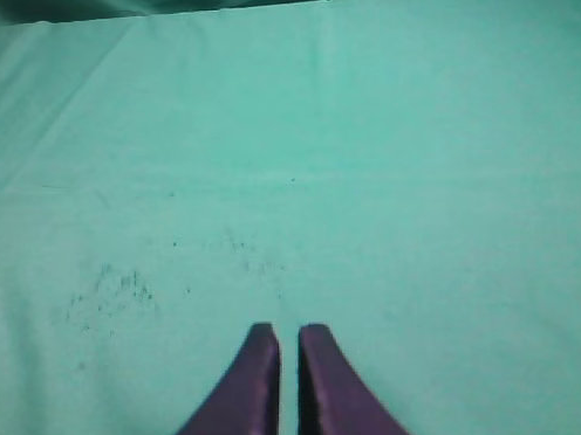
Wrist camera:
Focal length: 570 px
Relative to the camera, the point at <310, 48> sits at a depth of 54 cm.
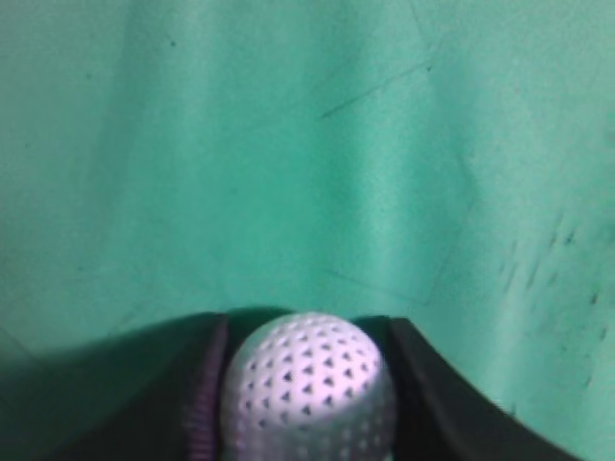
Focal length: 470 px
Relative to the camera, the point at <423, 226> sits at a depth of 13 cm.
